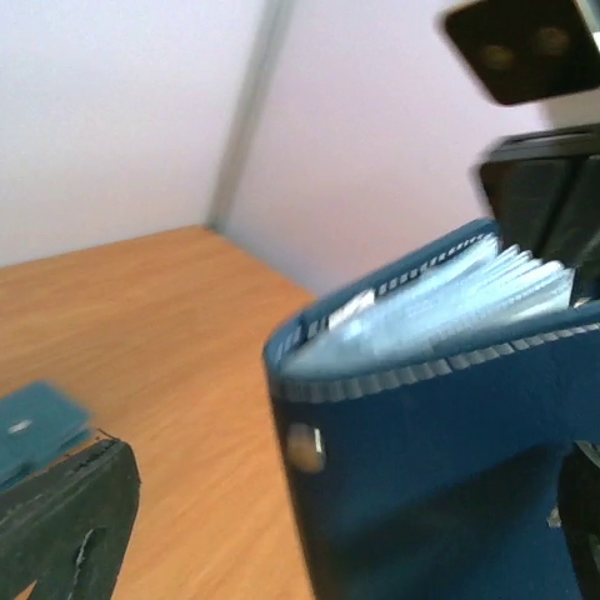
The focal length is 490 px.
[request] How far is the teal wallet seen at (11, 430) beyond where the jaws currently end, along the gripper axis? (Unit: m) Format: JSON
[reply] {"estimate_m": 0.235}
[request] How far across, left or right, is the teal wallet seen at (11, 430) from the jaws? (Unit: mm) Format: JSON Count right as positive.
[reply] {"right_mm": -279}
